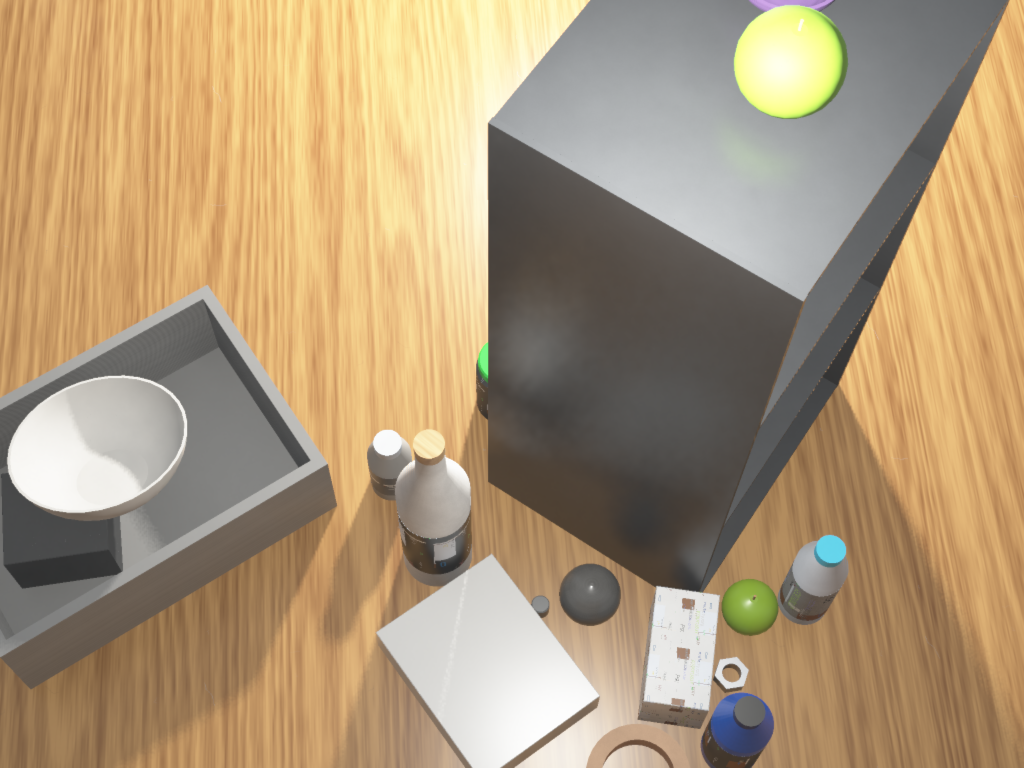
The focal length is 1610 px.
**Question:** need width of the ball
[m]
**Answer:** Roughly 0.06m

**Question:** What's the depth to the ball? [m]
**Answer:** Roughly 1.70m

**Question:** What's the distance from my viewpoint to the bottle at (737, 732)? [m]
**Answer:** Roughly 1.58m

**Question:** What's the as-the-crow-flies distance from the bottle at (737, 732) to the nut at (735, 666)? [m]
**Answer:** Roughly 0.15m

